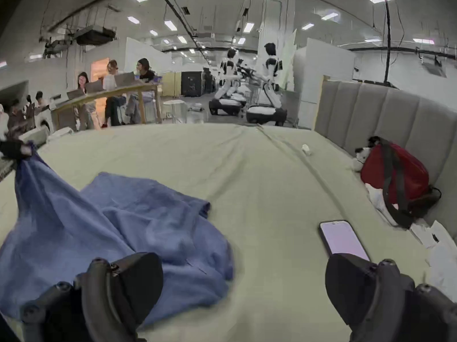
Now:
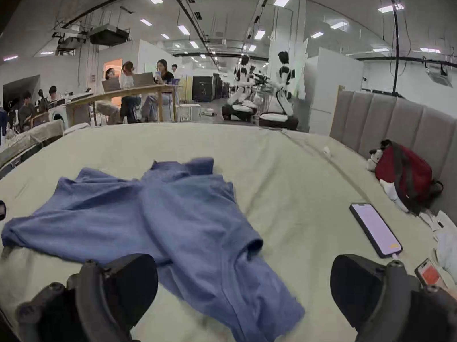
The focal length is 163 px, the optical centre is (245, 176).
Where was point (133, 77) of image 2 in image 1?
[115, 78]
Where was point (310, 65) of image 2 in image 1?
[298, 56]
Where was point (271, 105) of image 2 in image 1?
[260, 97]
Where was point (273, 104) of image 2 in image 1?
[261, 96]
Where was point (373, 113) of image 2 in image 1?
[360, 104]
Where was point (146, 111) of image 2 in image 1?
[131, 110]
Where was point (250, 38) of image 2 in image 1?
[239, 31]
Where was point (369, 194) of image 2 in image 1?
[350, 205]
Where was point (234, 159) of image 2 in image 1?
[191, 167]
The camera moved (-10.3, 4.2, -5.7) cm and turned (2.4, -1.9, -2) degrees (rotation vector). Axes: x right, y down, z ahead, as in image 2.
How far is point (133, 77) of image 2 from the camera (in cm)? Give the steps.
In image 1: (115, 78)
Lens distortion: too large to triangulate
Depth: about 156.0 cm
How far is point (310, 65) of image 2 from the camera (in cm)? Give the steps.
In image 1: (298, 56)
Lens distortion: too large to triangulate
Depth: about 267.7 cm
